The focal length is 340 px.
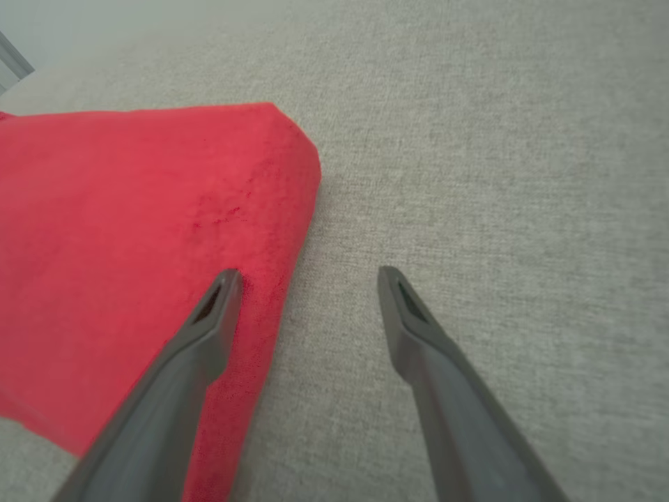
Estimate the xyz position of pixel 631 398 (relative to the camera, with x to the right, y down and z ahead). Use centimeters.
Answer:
(7.4, 3.7, 9.0)

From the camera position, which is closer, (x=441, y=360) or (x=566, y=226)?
(x=441, y=360)

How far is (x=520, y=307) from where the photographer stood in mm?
106

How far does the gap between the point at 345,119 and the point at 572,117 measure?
0.090 metres

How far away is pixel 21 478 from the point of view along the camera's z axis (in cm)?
11.7

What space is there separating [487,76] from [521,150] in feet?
0.162

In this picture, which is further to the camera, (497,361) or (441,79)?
(441,79)

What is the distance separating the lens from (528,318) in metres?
0.104

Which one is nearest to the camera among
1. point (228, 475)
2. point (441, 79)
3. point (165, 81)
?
point (228, 475)

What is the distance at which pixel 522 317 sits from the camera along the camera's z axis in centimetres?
10.5

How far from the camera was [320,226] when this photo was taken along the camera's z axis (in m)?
0.135

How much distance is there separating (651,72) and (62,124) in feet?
0.807

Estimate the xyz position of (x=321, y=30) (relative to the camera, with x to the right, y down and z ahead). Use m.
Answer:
(-0.008, -0.147, 0.225)

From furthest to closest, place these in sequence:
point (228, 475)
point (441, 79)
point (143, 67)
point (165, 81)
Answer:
point (143, 67) → point (165, 81) → point (441, 79) → point (228, 475)

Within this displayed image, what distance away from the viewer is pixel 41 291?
0.104m

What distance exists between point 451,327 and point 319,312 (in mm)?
42

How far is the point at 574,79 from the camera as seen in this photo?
149mm

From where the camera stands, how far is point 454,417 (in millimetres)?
67

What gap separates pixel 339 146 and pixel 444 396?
11.6 centimetres

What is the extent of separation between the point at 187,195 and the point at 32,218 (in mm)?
62

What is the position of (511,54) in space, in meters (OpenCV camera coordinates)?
(0.083, -0.092, 0.166)

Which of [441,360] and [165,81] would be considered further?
[165,81]

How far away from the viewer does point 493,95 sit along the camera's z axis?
0.153 meters
